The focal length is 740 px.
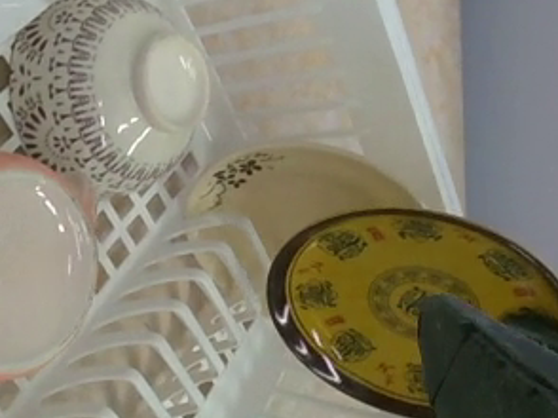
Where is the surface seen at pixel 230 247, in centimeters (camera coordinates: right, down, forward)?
(-2.9, 2.3, 43.1)

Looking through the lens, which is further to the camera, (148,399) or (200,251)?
(200,251)

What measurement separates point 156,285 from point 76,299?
154 mm

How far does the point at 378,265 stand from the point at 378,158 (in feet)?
0.302

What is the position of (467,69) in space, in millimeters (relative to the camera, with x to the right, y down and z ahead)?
(223, -166, 913)

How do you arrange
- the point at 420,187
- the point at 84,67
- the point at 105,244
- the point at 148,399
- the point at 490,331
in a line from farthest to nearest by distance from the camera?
the point at 420,187 → the point at 105,244 → the point at 148,399 → the point at 84,67 → the point at 490,331

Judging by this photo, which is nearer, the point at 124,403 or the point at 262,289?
the point at 124,403

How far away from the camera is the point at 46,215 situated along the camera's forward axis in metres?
0.262

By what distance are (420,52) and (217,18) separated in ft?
1.296

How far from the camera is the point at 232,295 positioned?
454 millimetres

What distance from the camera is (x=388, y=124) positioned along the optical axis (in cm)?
42.5

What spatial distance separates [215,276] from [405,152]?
5.17 inches

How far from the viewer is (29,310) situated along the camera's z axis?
256mm

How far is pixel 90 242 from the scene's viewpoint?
0.919 ft

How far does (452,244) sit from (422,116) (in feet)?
0.333

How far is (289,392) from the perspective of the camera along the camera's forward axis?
0.500 metres

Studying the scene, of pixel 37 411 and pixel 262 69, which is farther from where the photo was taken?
pixel 262 69

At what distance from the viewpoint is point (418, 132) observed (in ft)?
1.381

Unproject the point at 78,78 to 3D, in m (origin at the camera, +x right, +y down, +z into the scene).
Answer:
(-0.094, -0.061, 0.342)

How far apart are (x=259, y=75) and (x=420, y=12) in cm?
38.5

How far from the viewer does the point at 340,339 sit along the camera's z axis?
15.98 inches

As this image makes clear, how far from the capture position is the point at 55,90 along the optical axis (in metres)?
0.342

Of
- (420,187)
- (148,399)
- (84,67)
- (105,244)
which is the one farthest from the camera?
(420,187)
